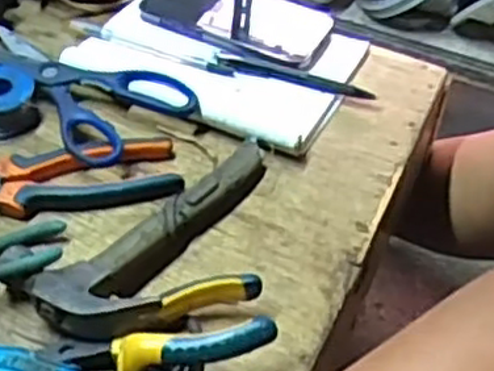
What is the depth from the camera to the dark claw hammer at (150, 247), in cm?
55.6
